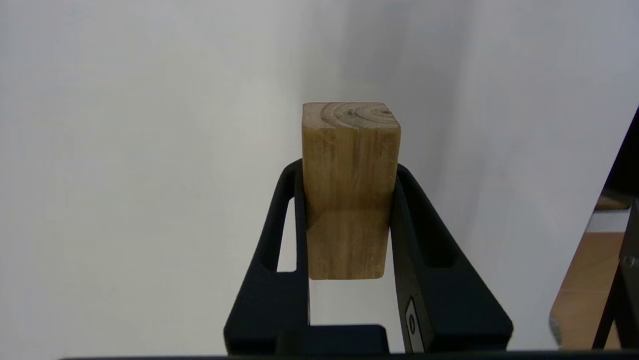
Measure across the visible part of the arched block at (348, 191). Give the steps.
Actual span ≈ 2.8 cm
Endpoints: (304, 191), (393, 191)
Span in pixels = 393 − 304 = 89 px
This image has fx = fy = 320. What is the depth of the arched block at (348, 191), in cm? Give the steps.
Depth = focal length × actual span ÷ span in pixels = 320 × 2.8 ÷ 89 = 10.1 cm
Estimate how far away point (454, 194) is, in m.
0.208
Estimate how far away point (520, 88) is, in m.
0.179
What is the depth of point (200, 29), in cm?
17.2
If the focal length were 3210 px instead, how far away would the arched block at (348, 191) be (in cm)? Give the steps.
Depth = focal length × actual span ÷ span in pixels = 3210 × 2.8 ÷ 89 = 101.0 cm
